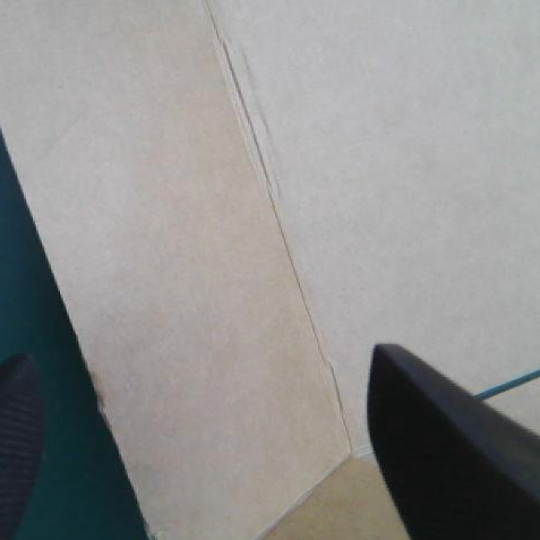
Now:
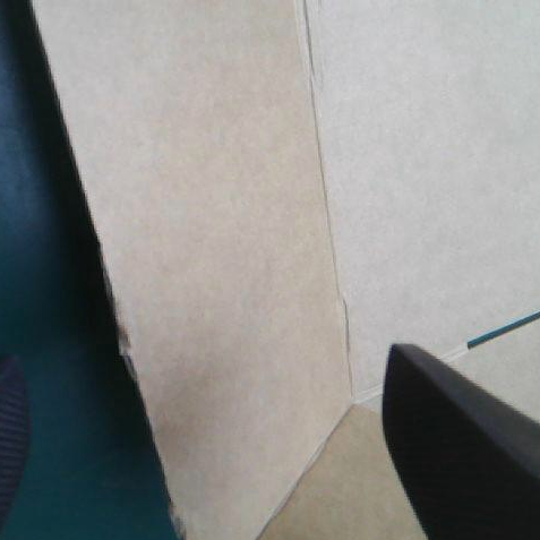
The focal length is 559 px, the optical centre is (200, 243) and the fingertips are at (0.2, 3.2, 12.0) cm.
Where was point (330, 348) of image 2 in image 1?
[314, 406]
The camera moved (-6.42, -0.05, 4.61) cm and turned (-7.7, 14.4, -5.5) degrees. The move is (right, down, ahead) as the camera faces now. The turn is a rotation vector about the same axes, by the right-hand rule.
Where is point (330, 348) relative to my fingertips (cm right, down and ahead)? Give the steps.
Same point in image 1: (314, 406)
Lens distortion: small
Without the rotation = (314, 406) rotated by (7.7, -14.4, 5.5) degrees = (159, 328)
Parallax in x = 159 - 330 = -171 px
Pixels from centre = 159 - 200 = -41 px
Depth = (focal length * move right - pixels from centre * move ahead) / parallax = (559 * (-6.42) - (-41) * 4.61) / (-171) = (-3588.78 - (-189.01)) / (-171) = -3399.77 / (-171) = 19.9 cm
Right of the camera = (x - centre x) * depth / focal length = (330 - 200) * 19.9 / 559 = 4.6 cm
Down from the camera = (y - centre y) * depth / focal length = (348 - 243) * 19.9 / 559 = 3.7 cm
From the fingertips = (right, down, depth) - fingertips = (4.6, 3.7, 19.9) - (0.2, 3.2, 12.0) = (4.4, 0.5, 7.9) cm
Would closing now pinch that exact spot? no
